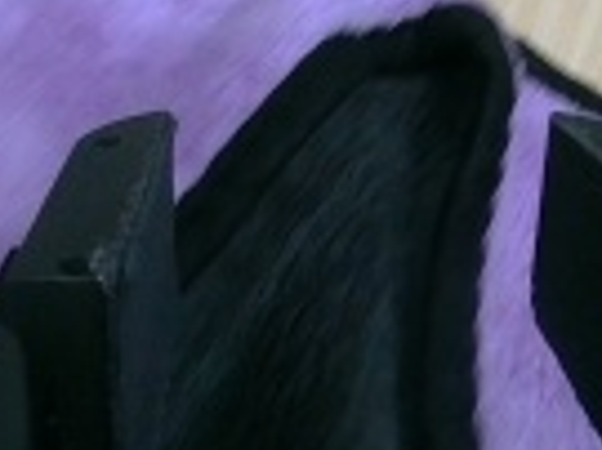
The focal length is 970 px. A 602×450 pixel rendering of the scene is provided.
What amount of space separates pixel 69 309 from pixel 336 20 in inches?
4.25

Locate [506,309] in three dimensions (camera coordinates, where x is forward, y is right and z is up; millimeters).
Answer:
(168, 35, -14)

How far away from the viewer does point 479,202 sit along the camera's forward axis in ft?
0.56

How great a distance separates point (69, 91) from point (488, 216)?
0.07 metres

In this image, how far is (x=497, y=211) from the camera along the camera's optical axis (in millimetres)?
175

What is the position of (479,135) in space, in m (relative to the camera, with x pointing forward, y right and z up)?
(0.171, 0.031, 0.016)

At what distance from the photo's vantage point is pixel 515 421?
15.9 centimetres

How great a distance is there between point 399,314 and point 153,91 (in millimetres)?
54

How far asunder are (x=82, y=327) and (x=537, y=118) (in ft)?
0.45

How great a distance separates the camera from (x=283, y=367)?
0.14 meters

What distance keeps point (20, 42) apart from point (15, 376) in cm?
10.6

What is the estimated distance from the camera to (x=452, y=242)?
161 mm

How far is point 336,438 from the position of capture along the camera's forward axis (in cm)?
14.2

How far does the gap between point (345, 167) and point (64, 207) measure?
8.5 centimetres

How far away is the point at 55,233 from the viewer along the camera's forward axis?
77 mm

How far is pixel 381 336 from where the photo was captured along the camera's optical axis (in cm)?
15.0

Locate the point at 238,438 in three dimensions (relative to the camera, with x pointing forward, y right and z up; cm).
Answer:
(12.9, -0.8, -2.7)

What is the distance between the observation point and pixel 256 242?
14.9cm
